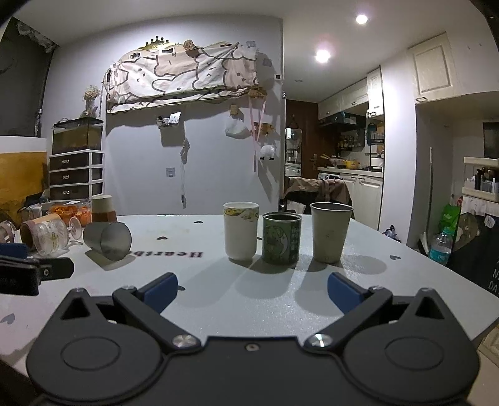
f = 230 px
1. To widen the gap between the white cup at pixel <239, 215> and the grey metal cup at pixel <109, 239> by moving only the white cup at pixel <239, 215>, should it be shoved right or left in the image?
right
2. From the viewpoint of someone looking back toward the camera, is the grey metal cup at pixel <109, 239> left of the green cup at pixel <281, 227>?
no
